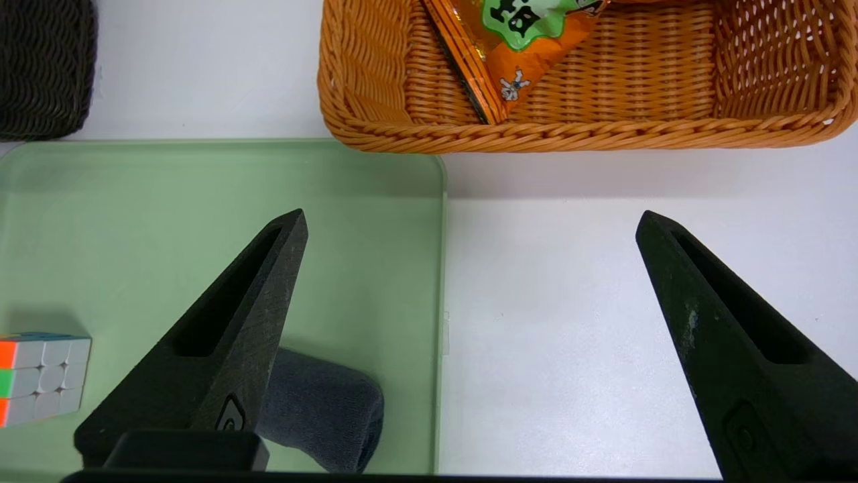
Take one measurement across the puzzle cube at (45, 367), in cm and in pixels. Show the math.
Physical size ≈ 6.0 cm
Edges: (45, 333), (45, 417)
Apparent size = 417 − 333 = 84 px
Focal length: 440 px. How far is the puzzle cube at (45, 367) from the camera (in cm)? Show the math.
Depth = focal length × physical size ÷ apparent size = 440 × 6.0 ÷ 84 = 31.4 cm
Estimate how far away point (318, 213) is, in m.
0.338
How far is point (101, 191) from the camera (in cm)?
36.1
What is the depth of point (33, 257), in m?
0.359
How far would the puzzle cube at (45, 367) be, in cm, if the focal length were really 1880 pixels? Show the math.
Depth = focal length × physical size ÷ apparent size = 1880 × 6.0 ÷ 84 = 134.3 cm
